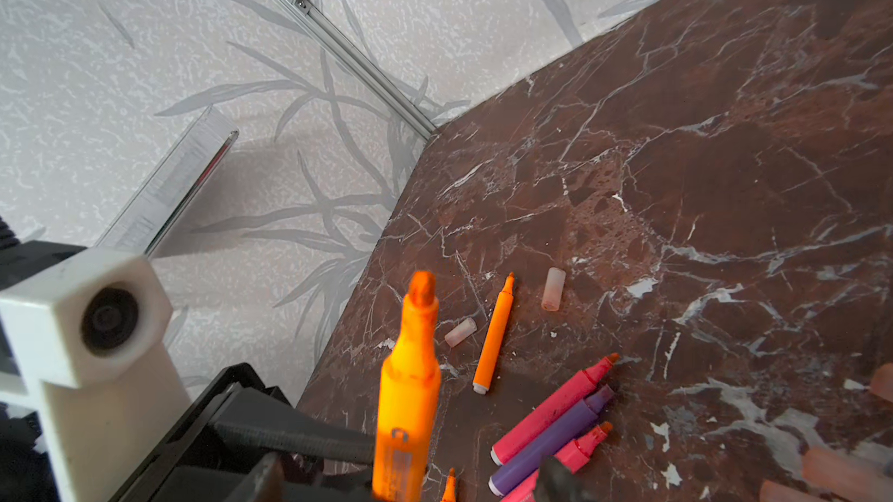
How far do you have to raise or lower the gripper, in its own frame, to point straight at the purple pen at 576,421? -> The up/down move of the end effector in its own frame that lines it up with the purple pen at 576,421 is 12.6 cm down.
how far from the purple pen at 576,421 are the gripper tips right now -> The purple pen at 576,421 sits 21.7 cm from the gripper's fingertips.
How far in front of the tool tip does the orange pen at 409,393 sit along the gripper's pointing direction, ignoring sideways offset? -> Along where the gripper points, the separation between its tips and the orange pen at 409,393 is 0.6 cm.
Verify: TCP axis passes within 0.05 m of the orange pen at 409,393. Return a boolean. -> true
